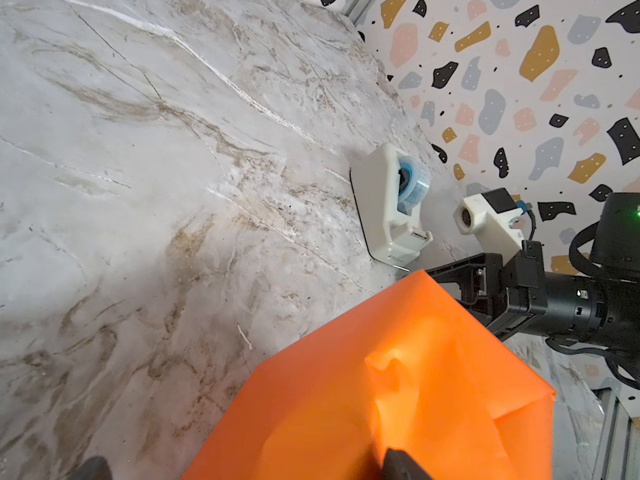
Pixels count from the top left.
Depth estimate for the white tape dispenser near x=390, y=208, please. 14.8 inches
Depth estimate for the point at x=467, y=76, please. 25.9 inches
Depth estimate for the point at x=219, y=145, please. 12.0 inches
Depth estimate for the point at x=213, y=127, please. 12.3 inches
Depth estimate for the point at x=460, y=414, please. 4.7 inches
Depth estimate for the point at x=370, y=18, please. 28.7 inches
